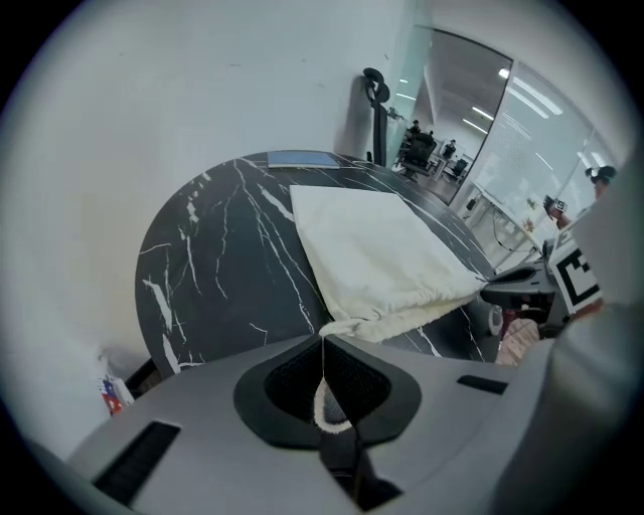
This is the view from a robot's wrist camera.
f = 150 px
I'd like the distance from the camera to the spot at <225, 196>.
25.6 cm.
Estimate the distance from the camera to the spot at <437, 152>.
297.4 cm.
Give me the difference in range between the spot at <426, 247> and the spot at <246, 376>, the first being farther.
17.5 cm.
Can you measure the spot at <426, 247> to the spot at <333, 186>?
23.9 cm.
